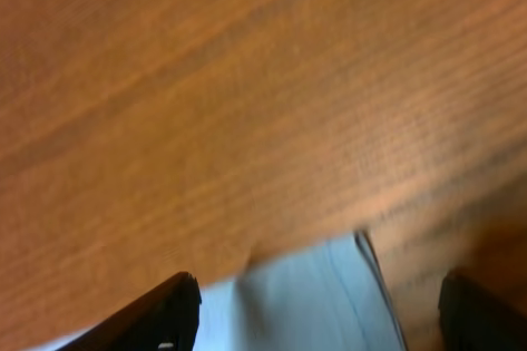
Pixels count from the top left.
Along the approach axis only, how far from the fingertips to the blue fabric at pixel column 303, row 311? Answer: 0.009 m
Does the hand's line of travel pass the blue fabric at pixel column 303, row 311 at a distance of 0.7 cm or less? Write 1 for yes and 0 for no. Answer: 0
